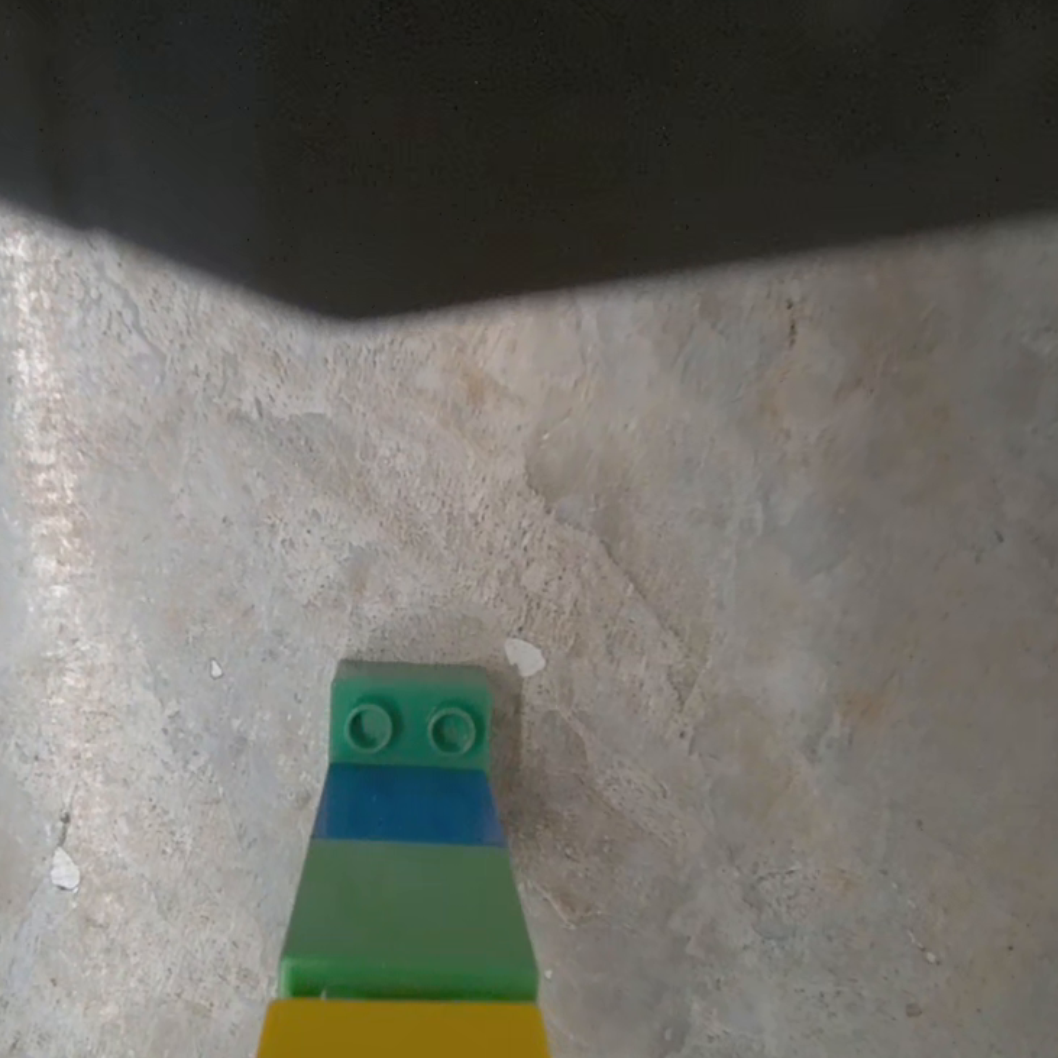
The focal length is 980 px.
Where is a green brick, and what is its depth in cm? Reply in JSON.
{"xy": [405, 711], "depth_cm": 19.5}
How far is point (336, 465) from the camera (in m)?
0.20
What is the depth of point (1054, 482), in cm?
20.4
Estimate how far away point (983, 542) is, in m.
0.21
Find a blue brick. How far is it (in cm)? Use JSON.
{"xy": [387, 802], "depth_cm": 17.4}
